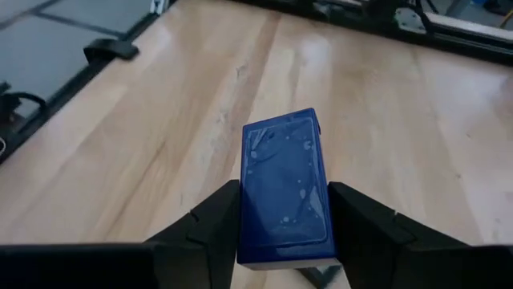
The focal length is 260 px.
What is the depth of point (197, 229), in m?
0.064
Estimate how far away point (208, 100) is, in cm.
29.9
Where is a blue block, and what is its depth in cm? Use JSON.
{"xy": [285, 241], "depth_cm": 8.5}
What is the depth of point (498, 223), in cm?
24.6
